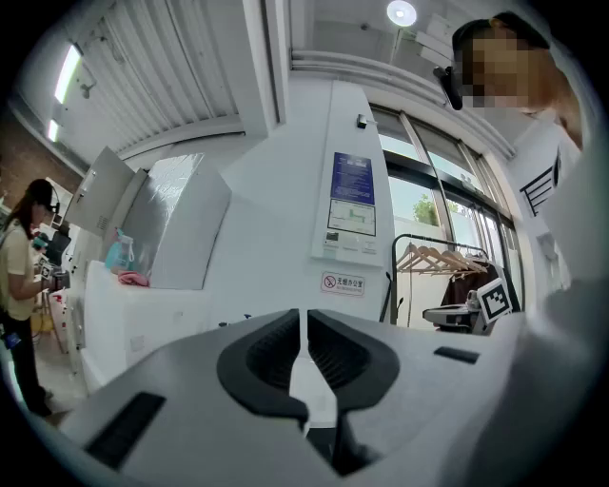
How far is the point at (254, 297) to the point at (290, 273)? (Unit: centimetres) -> 24 centimetres
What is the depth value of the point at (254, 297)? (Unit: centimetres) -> 75 centimetres
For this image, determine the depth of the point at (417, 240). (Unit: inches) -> 31 inches
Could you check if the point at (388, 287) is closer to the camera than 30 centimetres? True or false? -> False
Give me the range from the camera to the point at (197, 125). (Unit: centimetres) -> 117 centimetres
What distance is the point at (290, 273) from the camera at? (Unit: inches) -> 31 inches
